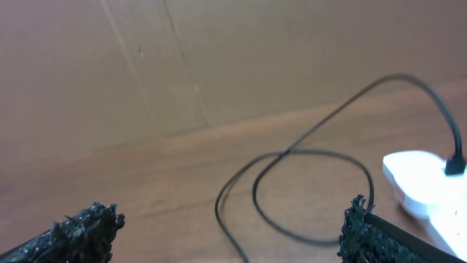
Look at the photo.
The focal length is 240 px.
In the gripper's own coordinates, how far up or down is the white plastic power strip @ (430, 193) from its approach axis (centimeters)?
down by 8.1 centimeters
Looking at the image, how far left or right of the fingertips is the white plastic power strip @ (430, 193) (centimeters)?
right by 19.6 centimeters
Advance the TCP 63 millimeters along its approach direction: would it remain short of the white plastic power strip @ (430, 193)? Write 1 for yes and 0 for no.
1
